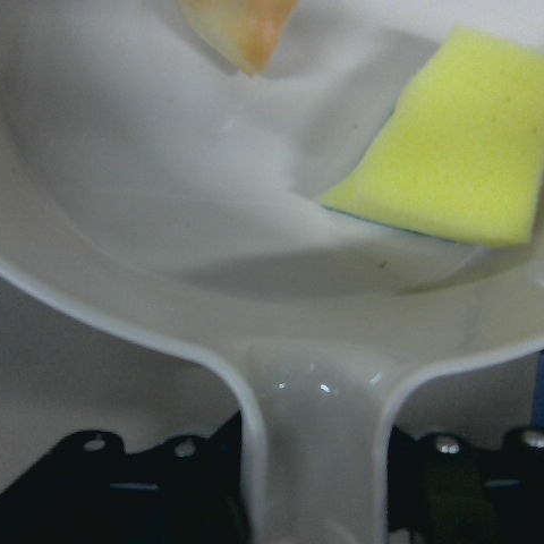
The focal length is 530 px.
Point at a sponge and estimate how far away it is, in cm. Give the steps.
Location: (452, 169)
Opposite edges: (422, 233), (469, 28)
Size in pixels = sqrt((469 - 422)^2 + (233 - 28)^2) = 210 px
Real size ≈ 6.7 cm
Distance = focal length * real size / size in pixels = 530 * 6.7 / 210 = 16.9 cm
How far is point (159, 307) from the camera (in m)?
0.18
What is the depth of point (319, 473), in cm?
11.8
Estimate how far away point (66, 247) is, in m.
0.18
